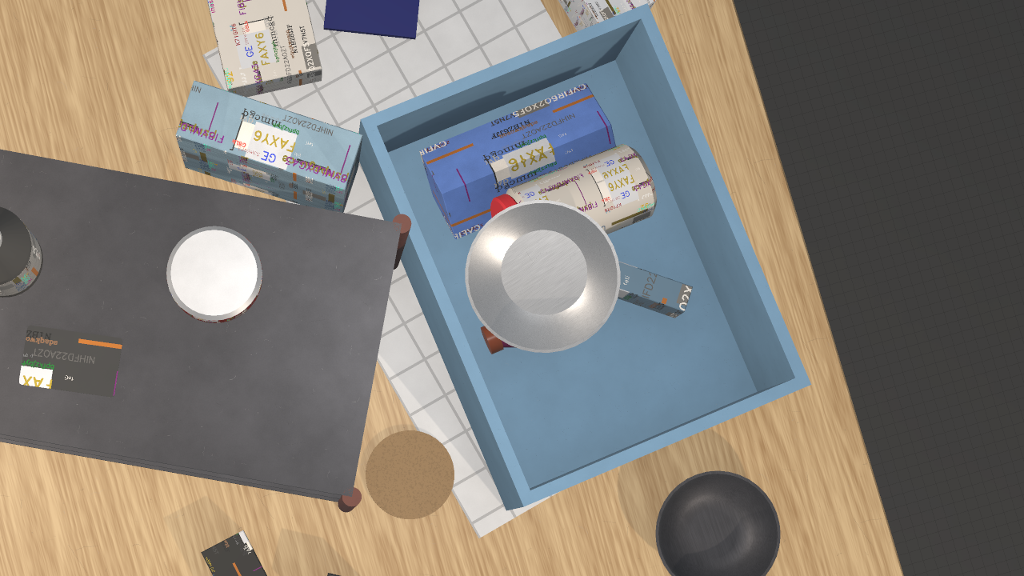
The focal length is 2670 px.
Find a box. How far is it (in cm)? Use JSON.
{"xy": [513, 154], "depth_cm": 268.9}
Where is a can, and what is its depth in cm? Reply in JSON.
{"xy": [214, 274], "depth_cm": 238.9}
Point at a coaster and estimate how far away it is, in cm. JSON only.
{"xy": [410, 474], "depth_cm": 273.7}
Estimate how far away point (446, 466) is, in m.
2.741
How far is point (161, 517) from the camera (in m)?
2.718
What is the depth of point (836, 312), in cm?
355.1
